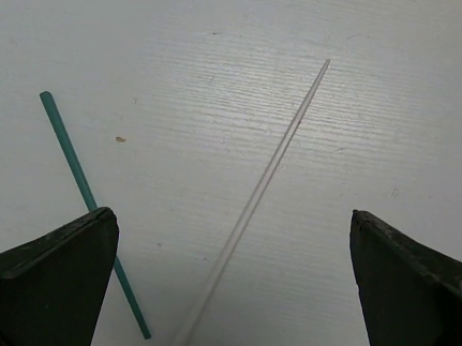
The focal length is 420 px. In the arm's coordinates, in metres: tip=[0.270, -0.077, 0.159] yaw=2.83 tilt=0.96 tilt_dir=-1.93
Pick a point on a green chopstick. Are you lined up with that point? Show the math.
Green chopstick: at (46, 98)
Going straight down, the gripper lands at: (229, 210)
Offset right in the picture ≈ -0.131 m
Offset up in the picture ≈ 0.081 m
Picture right, in the arm's axes = (cos(yaw), sin(yaw)) = (cos(2.83), sin(2.83)) = (-0.952, 0.307)
Picture up, in the arm's axes = (-sin(yaw), cos(yaw)) = (-0.307, -0.952)
Move = offset right × picture right + offset up × picture up = -0.131 × (-0.952, 0.307) + 0.081 × (-0.307, -0.952) = (0.100, -0.117) m
Goal = tip + move = (0.270, -0.077) + (0.100, -0.117) = (0.370, -0.194) m
Length of the move = √(0.100² + (-0.117)²) = 0.154 m
Lined up (within 0.02 m)? 0.154 ≥ 0.02, so no
